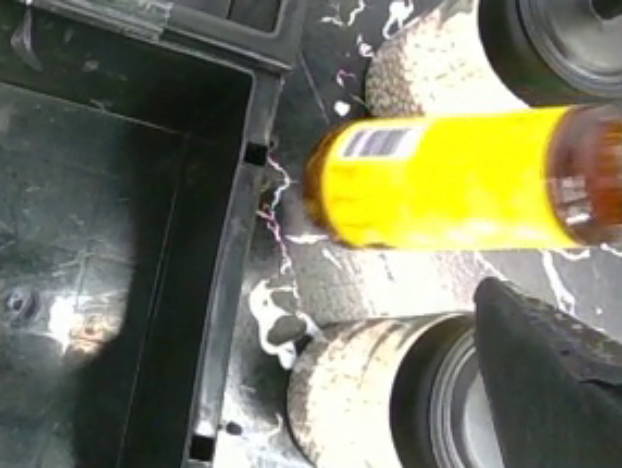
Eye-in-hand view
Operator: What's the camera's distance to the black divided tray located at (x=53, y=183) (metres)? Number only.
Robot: 0.310
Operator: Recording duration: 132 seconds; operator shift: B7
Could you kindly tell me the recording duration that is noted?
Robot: 132 seconds
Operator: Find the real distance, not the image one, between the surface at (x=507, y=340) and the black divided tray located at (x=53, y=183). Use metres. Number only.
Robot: 0.218
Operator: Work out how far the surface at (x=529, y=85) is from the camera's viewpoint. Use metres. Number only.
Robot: 0.284
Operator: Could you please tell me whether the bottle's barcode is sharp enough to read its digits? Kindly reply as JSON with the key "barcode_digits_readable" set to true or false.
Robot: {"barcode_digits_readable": false}
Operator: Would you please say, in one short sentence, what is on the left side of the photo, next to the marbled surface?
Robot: An open black container is on the left, next to the marbled surface.
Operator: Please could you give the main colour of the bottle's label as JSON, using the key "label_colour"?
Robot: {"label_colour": "yellow"}
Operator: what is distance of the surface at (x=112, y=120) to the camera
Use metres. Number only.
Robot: 0.322
